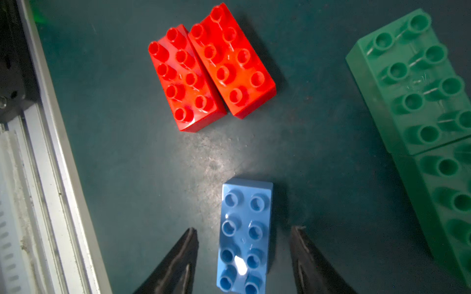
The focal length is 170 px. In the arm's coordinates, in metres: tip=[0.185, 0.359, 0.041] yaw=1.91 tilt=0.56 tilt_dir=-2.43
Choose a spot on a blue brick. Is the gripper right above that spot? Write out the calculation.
Blue brick: pixel (244, 203)
Going straight down, the gripper lands at: (239, 235)
Gap right in the image ~ 0.002 m
Gap up in the image ~ 0.018 m
Image right, in the arm's axes = (cos(yaw), sin(yaw)) = (cos(1.91), sin(1.91)) = (-0.333, 0.943)
Image up, in the arm's axes = (-sin(yaw), cos(yaw)) = (-0.943, -0.333)
Move = gap right * image right + gap up * image up = 0.002 * (-0.333, 0.943) + 0.018 * (-0.943, -0.333) = (-0.018, -0.004) m
Goal = tip + move = (0.185, 0.359) + (-0.018, -0.004) = (0.167, 0.355) m
Distance to move = sqrt((-0.018)**2 + (-0.004)**2) = 0.018 m
Lined up (within 0.02 m)? 0.018 < 0.02, so yes
